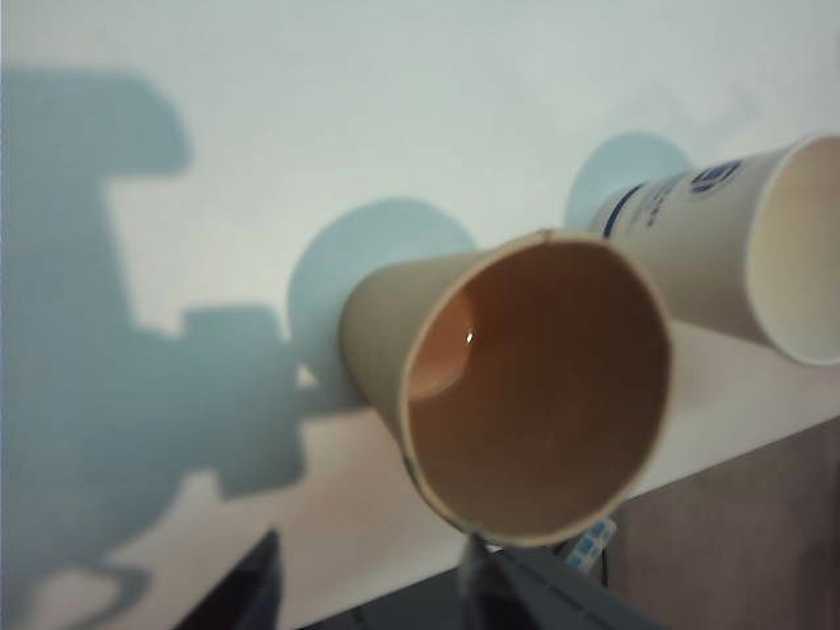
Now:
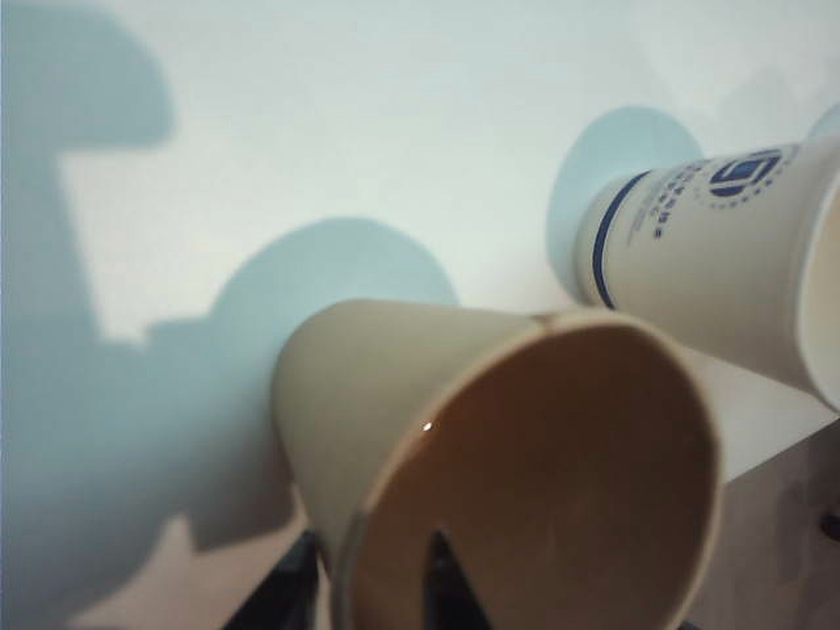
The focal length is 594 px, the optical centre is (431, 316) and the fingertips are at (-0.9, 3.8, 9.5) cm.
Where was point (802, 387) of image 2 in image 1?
[760, 342]
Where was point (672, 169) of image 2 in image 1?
[664, 178]
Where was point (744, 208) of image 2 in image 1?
[714, 198]
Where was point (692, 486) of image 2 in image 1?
[656, 381]
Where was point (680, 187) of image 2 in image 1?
[668, 189]
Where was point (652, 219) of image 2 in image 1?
[647, 213]
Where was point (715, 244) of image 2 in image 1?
[691, 226]
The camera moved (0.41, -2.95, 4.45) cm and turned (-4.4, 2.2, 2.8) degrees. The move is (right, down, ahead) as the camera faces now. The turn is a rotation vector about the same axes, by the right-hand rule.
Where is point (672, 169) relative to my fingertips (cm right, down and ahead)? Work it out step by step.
Same point in image 1: (664, 178)
Lens distortion: small
Corrected for the turn = (664, 178) rotated by (4.4, -2.2, -2.8) degrees = (635, 120)
Shift in y = 120 - 169 = -49 px
Pixels from centre = 120 - 316 = -196 px
Depth = (focal length * move down - pixels from centre * move ahead) / shift = (594 * (-2.95) - (-196) * 4.45) / (-49) = (-1752.3 - (-872.2)) / (-49) = -880.1 / (-49) = 18.0 cm
Right of the camera = (x - centre x) * depth / focal length = (672 - 431) * 18.0 / 594 = 7.3 cm
Down from the camera = (y - centre y) * depth / focal length = (169 - 316) * 18.0 / 594 = -4.5 cm
Offset = (right, down, depth) - fingertips = (7.3, -4.5, 18.0) - (-0.9, 3.8, 9.5) = (8.2, -8.3, 8.5) cm
Between the fingers? no
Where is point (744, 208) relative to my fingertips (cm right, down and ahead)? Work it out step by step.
Same point in image 1: (714, 198)
Lens distortion: small
Corrected for the turn = (714, 198) rotated by (4.4, -2.2, -2.8) degrees = (684, 139)
Shift in y = 139 - 208 = -69 px
Pixels from centre = 139 - 316 = -177 px
Depth = (focal length * move down - pixels from centre * move ahead) / shift = (594 * (-2.95) - (-177) * 4.45) / (-69) = (-1752.3 - (-787.65)) / (-69) = -964.65 / (-69) = 14.0 cm
Right of the camera = (x - centre x) * depth / focal length = (744 - 431) * 14.0 / 594 = 7.4 cm
Down from the camera = (y - centre y) * depth / focal length = (208 - 316) * 14.0 / 594 = -2.5 cm
Offset = (right, down, depth) - fingertips = (7.4, -2.5, 14.0) - (-0.9, 3.8, 9.5) = (8.3, -6.3, 4.5) cm
Between the fingers? no
